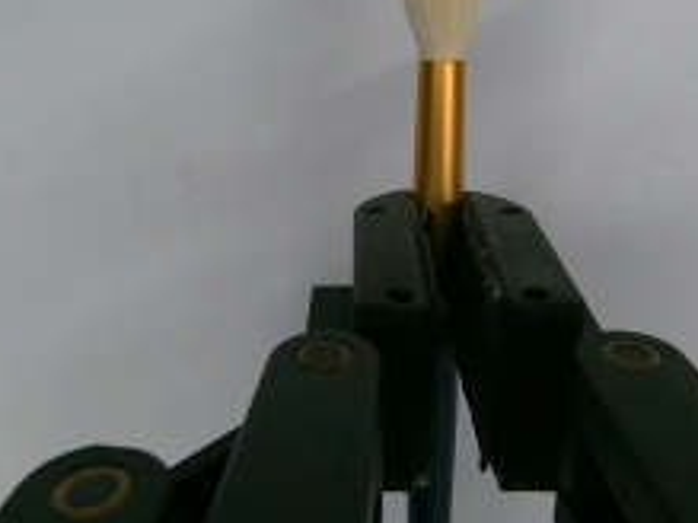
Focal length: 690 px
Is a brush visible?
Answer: yep
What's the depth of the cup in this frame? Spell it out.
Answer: cup not found
